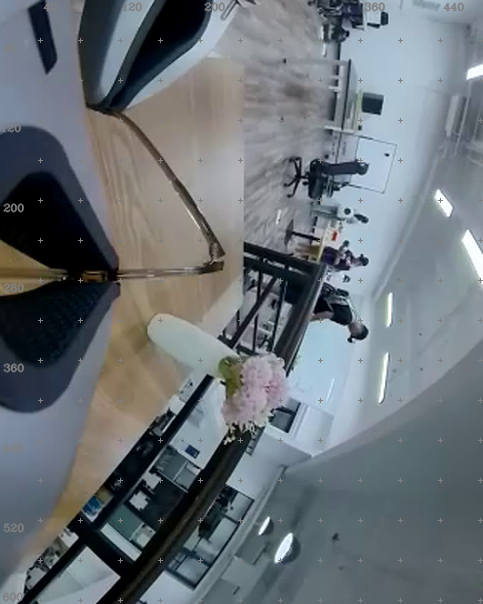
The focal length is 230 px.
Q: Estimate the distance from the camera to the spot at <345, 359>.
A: around 4.99 m
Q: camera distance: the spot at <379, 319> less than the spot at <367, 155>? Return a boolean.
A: false
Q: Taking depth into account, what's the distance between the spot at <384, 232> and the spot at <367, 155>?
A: around 1.88 m
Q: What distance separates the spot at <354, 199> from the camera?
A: around 4.81 m
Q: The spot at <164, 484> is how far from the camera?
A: around 4.73 m
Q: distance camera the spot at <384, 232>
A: around 4.95 m
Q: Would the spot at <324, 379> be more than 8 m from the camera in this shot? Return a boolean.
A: false
